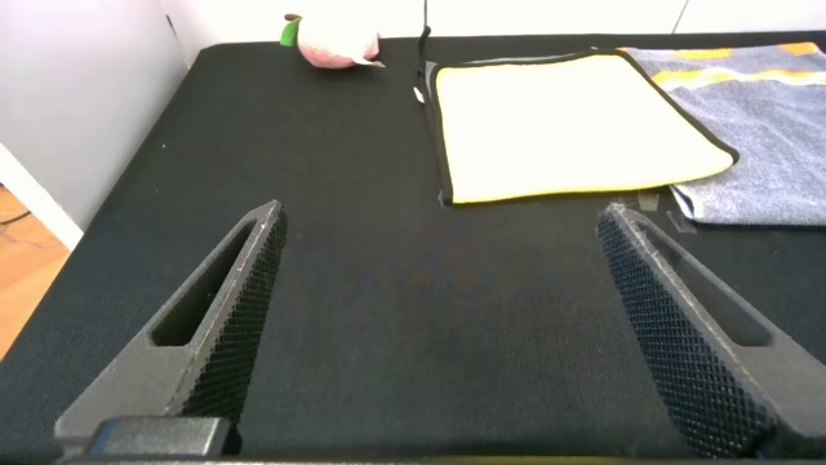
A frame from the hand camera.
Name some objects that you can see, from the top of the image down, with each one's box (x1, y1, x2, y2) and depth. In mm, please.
- pink plush toy: [281, 14, 385, 68], 556 mm
- yellow cloth: [435, 54, 733, 203], 490 mm

